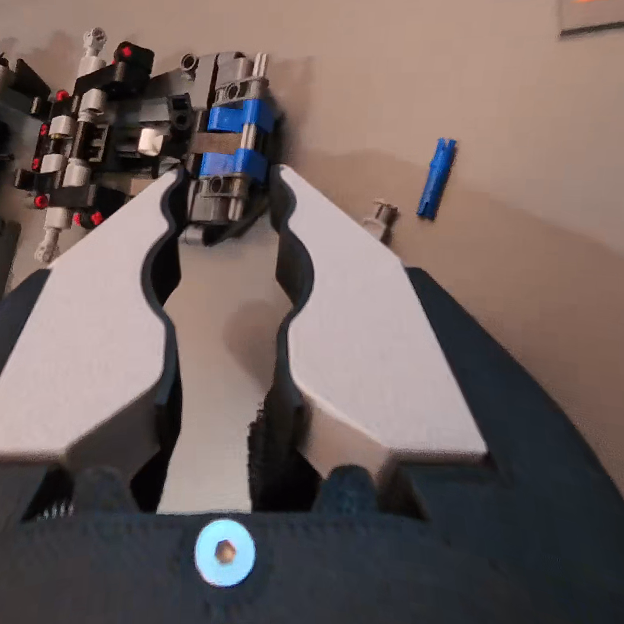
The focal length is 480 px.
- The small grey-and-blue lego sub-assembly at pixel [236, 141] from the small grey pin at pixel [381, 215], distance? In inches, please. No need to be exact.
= 2
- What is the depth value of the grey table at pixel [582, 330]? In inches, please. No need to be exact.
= 5
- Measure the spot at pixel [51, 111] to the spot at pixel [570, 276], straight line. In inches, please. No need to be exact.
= 8
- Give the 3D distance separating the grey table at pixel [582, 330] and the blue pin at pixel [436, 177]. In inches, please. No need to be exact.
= 2
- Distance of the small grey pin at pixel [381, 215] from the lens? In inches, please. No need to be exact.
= 6
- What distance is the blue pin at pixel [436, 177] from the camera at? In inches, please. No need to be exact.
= 6
